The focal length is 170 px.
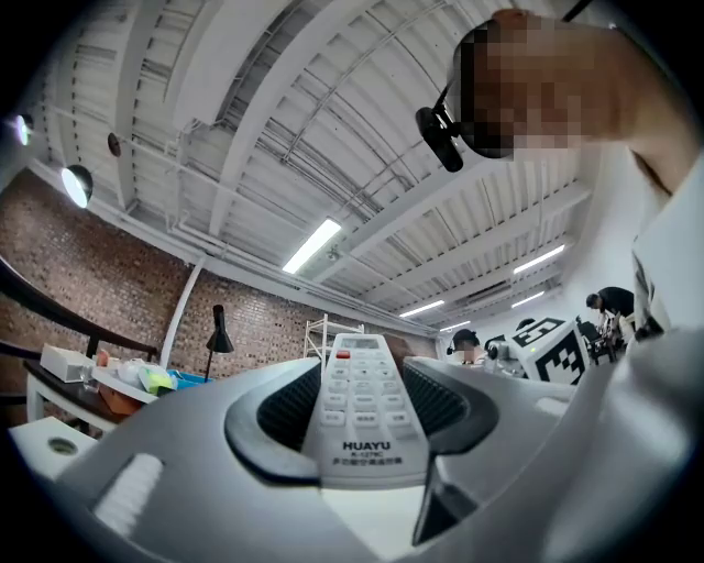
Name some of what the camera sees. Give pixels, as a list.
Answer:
- remote (359, 398)

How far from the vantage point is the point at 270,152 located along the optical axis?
4.845ft

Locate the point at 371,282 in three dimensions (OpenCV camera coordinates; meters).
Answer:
(0.352, 0.107, 3.818)

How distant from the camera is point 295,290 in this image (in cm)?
329.6

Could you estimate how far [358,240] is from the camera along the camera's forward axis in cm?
240.1

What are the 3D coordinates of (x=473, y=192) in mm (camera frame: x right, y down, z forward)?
(1613, -1163, 1865)

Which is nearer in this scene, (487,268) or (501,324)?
(487,268)

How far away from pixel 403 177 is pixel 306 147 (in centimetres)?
116.4

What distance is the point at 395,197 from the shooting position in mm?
2050

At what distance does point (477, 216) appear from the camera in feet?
7.158

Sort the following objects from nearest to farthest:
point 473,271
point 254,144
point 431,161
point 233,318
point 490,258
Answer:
1. point 254,144
2. point 431,161
3. point 233,318
4. point 490,258
5. point 473,271

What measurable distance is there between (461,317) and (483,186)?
4876 millimetres

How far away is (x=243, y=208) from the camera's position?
204.8cm

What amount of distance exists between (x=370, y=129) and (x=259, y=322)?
311.7 centimetres

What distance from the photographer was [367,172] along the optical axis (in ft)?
5.768

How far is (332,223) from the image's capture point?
1666mm

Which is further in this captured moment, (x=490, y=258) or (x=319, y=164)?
(x=490, y=258)

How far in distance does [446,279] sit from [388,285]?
1473 mm
